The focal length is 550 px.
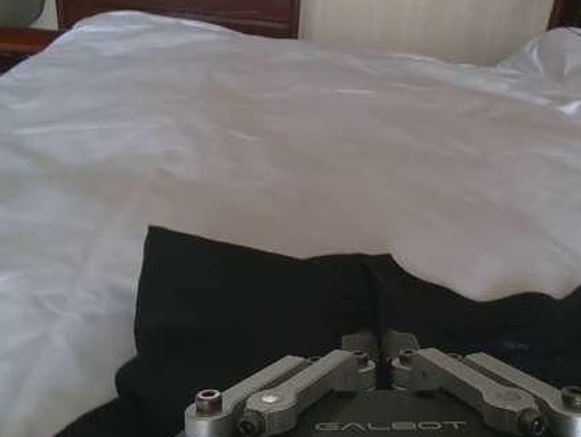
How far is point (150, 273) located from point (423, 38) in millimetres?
3250

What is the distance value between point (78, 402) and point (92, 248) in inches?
5.26

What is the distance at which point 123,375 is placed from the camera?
0.281 meters

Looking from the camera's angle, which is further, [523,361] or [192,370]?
[523,361]

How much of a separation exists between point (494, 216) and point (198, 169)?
286mm

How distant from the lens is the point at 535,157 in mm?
656

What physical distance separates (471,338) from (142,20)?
116.0cm

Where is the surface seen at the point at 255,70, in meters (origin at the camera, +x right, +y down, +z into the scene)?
(-0.058, -0.252, 0.943)

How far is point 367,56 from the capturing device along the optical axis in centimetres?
123.0

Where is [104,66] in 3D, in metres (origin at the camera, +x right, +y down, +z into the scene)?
(-0.289, -0.239, 0.892)

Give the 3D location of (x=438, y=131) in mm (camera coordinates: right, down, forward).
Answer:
(203, -119, 735)

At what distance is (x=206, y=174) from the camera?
52.5 centimetres

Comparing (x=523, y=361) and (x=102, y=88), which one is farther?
(x=102, y=88)

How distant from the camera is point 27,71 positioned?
2.845 feet

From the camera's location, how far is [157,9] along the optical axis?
270.5 cm

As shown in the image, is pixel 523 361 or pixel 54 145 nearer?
pixel 523 361

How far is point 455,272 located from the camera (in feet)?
1.362

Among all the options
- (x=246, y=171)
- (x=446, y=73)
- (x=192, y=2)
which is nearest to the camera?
(x=246, y=171)

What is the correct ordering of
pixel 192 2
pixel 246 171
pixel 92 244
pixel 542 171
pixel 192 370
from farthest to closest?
pixel 192 2 > pixel 542 171 > pixel 246 171 > pixel 92 244 > pixel 192 370

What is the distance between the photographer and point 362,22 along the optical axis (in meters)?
3.209

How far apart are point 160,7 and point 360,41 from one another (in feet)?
3.851

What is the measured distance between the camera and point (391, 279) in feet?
1.237

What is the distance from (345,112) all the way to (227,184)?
0.317 metres
